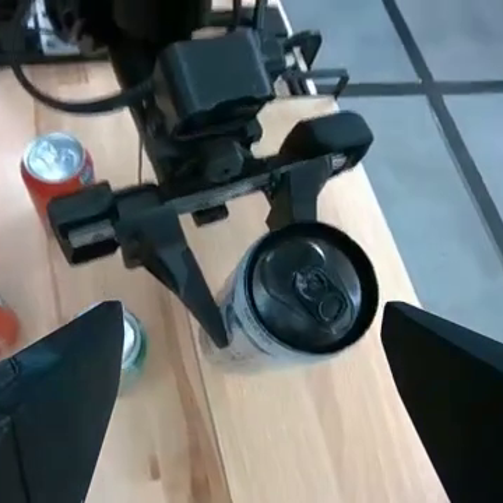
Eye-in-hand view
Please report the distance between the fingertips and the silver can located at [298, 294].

0.069 m

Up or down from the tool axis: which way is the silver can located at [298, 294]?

down

